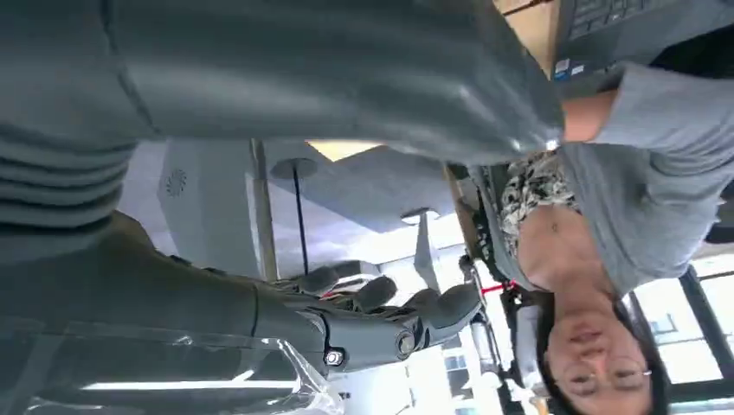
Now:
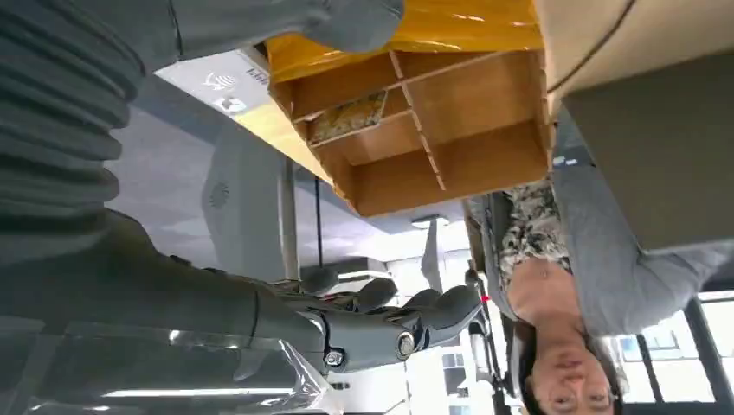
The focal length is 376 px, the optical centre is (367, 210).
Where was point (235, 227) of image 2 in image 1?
[195, 217]
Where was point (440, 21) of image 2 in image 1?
out of view
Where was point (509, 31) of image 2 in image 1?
out of view
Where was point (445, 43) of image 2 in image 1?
out of view
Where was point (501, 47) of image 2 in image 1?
out of view
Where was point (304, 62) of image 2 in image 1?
out of view
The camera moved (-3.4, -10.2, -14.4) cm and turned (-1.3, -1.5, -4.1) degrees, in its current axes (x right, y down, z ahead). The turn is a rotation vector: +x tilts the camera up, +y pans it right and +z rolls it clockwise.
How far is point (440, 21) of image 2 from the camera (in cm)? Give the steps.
Match in image 1: out of view, so can't triangulate
Estimated depth ≈ 25.3 cm
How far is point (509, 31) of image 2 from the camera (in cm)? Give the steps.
Match in image 1: out of view, so can't triangulate
Estimated depth ≈ 24.9 cm
